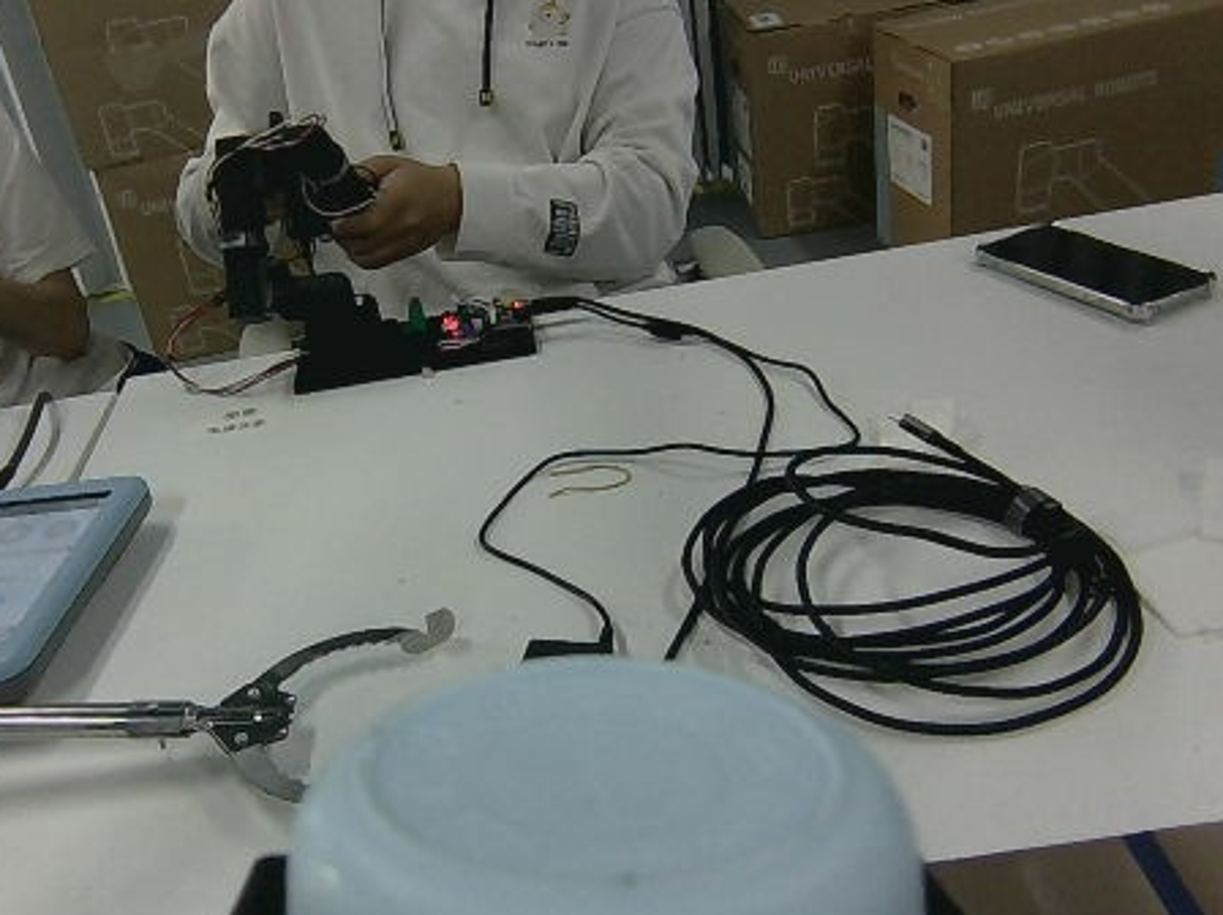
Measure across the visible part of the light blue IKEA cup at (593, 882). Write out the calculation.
True size ~ 6.1 cm
Edges: (290, 882), (922, 882)
Size in the image = 922 - 290 = 632 px
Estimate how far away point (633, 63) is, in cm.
139.4
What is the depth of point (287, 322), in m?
1.035
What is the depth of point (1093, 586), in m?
0.648
